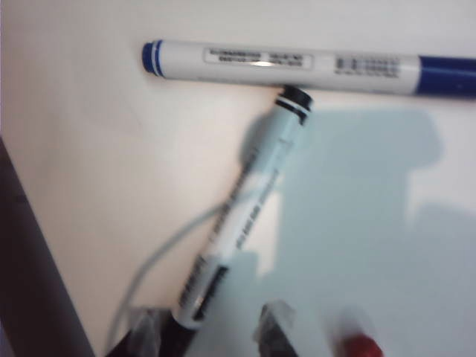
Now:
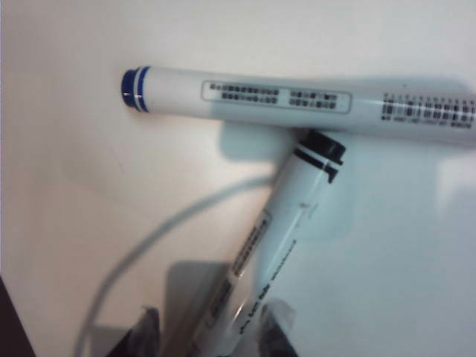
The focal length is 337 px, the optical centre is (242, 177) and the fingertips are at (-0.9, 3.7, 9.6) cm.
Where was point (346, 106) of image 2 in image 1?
[310, 64]
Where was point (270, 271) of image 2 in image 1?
[258, 194]
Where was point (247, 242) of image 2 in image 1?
[241, 173]
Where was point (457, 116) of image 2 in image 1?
[387, 68]
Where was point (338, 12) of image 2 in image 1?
out of view
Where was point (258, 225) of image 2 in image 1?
[248, 159]
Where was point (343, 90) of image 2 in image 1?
[306, 52]
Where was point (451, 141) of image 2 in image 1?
[386, 90]
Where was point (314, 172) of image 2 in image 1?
[288, 114]
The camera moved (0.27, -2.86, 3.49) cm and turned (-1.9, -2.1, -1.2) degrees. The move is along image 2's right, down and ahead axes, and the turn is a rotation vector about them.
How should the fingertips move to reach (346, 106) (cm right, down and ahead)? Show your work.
Same point in image 1: (310, 64)
Lens distortion: small
Without the rotation = (310, 64) rotated by (1.9, 2.1, 1.2) degrees = (326, 52)
Parallax in y = 52 - 106 = -54 px
Pixels from centre = 52 - 177 = -125 px
Depth = (focal length * move down - pixels from centre * move ahead) / parallax = (337 * (-2.86) - (-125) * 3.49) / (-54) = (-963.82 - (-436.25)) / (-54) = -527.57 / (-54) = 9.8 cm
Right of the camera = (x - centre x) * depth / focal length = (346 - 242) * 9.8 / 337 = 3.0 cm
Down from the camera = (y - centre y) * depth / focal length = (106 - 177) * 9.8 / 337 = -2.1 cm
Offset = (right, down, depth) - fingertips = (3.0, -2.1, 9.8) - (-0.9, 3.7, 9.6) = (3.9, -5.8, 0.2) cm
Is that point where the fingertips would close? no
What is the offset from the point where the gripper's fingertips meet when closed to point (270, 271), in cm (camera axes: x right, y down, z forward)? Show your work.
Same point in image 1: (258, 194)
Lens distortion: small
Without the rotation = (258, 194) rotated by (1.9, 2.1, 1.2) degrees = (270, 183)
Parallax in y = 183 - 271 = -88 px
Pixels from centre = 183 - 177 = 6 px
Depth = (focal length * move down - pixels from centre * move ahead) / parallax = (337 * (-2.86) - 6 * 3.49) / (-88) = (-963.82 - 20.94) / (-88) = -984.76 / (-88) = 11.2 cm
Right of the camera = (x - centre x) * depth / focal length = (270 - 242) * 11.2 / 337 = 0.9 cm
Down from the camera = (y - centre y) * depth / focal length = (271 - 177) * 11.2 / 337 = 3.1 cm
Offset = (right, down, depth) - fingertips = (0.9, 3.1, 11.2) - (-0.9, 3.7, 9.6) = (1.8, -0.6, 1.6) cm
Is that point where the fingertips would close? no
